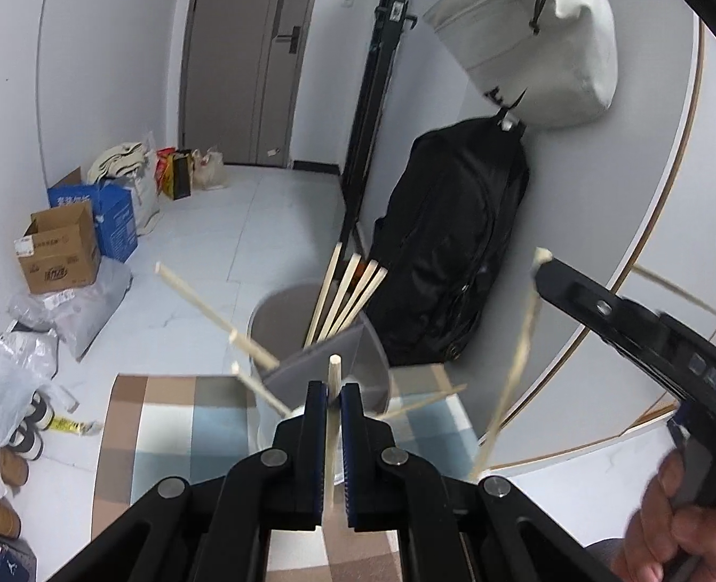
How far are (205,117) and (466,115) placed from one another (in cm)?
212.6

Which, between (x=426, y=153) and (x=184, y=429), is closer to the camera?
(x=184, y=429)

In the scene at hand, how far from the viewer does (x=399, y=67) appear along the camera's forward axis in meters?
1.072

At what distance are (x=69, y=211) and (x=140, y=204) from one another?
0.480 m

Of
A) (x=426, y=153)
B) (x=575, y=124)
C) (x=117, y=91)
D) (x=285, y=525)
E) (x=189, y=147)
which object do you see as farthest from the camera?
(x=189, y=147)

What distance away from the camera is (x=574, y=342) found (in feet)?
1.197

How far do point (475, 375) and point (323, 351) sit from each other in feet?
1.295

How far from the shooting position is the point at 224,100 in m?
1.955

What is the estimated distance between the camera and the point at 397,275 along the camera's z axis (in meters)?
0.524

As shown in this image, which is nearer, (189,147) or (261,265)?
(261,265)

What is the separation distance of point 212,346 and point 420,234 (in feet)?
2.457

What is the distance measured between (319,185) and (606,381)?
2.070 metres

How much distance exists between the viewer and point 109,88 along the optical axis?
1022 millimetres

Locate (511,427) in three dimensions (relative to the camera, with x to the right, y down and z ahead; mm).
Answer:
(273, 231, 493)

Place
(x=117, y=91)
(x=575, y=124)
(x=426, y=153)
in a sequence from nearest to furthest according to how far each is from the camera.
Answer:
(x=575, y=124) → (x=426, y=153) → (x=117, y=91)

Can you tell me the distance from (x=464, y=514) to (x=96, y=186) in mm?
1315

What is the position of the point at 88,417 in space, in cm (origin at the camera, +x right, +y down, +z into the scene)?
(-71.4, 32.8, 60.7)

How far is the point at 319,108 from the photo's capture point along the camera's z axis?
211.3 cm

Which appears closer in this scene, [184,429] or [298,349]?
[298,349]

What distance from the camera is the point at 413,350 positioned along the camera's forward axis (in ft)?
1.797

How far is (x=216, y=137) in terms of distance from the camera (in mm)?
2126

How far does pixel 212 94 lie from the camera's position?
1.908 meters

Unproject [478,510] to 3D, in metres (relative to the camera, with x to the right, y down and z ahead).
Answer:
(0.030, 0.052, 0.063)
